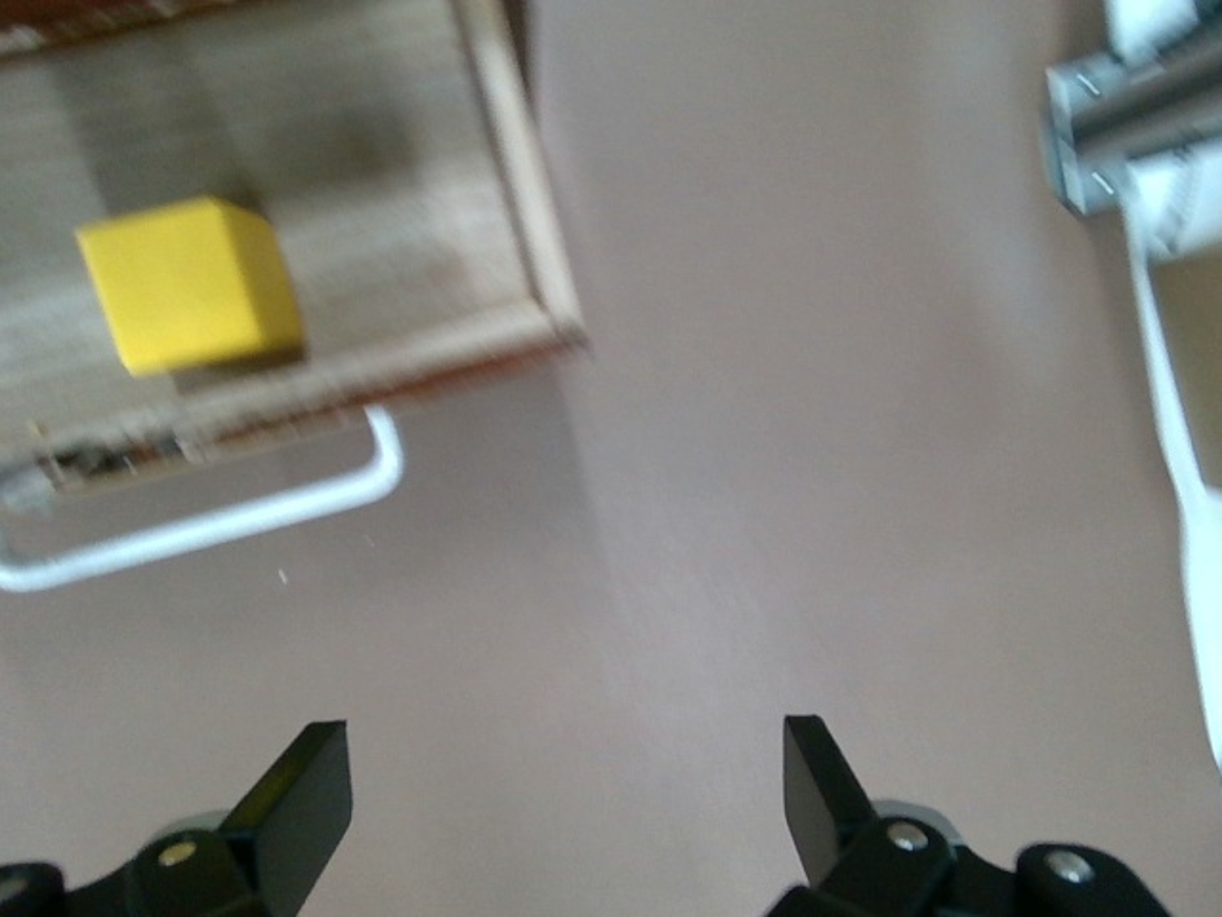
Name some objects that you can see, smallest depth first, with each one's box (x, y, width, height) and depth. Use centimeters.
yellow cube: [76, 197, 226, 179], 19.2 cm
wooden drawer: [0, 0, 582, 487], 29.8 cm
metal bracket: [1043, 19, 179, 197], 42.0 cm

